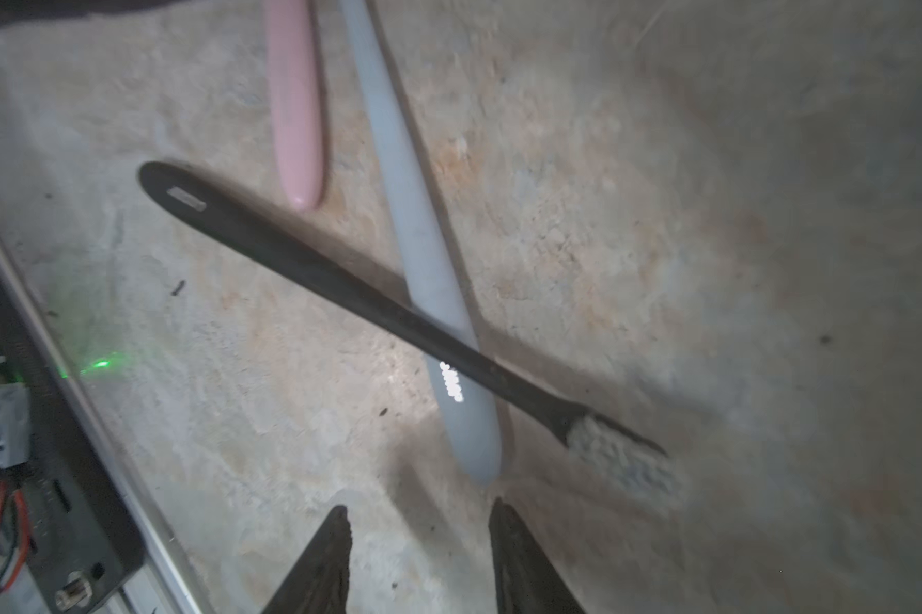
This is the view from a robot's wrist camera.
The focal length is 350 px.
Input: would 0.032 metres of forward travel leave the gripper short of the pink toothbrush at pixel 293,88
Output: yes
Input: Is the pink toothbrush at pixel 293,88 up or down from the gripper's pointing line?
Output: Move up.
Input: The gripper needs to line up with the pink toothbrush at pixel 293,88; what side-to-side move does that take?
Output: From here, 0.040 metres left.
